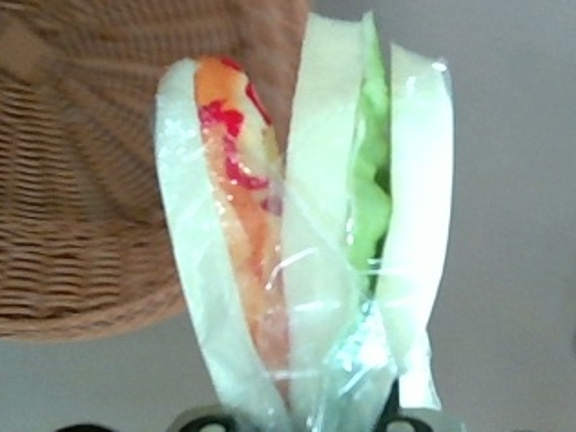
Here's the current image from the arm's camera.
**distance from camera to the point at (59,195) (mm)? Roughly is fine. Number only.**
403

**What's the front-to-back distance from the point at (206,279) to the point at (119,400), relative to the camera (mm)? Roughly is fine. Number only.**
352

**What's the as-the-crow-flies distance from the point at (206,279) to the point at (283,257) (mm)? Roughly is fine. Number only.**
15

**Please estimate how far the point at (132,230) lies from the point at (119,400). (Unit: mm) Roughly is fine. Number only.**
137

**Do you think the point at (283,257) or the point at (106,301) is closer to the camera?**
point at (283,257)

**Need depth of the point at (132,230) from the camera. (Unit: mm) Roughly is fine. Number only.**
408

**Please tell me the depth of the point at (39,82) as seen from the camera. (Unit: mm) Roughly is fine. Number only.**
372

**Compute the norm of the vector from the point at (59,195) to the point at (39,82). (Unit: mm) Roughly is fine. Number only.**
64

